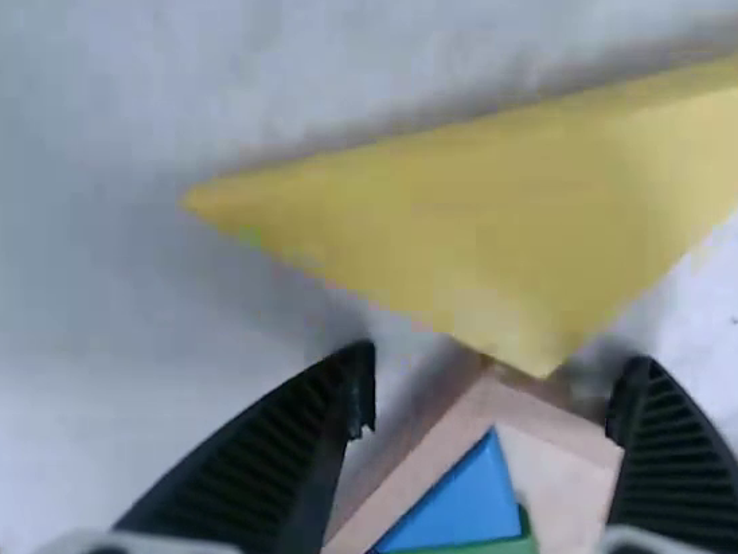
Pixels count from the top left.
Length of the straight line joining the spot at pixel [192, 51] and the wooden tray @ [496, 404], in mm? 102 mm
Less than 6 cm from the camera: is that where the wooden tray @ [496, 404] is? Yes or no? no
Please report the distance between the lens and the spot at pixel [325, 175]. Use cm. 12.0 cm
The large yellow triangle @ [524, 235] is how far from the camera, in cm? 12.3 cm
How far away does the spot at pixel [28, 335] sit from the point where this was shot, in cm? 16.1 cm
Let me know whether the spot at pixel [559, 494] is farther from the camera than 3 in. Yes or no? yes
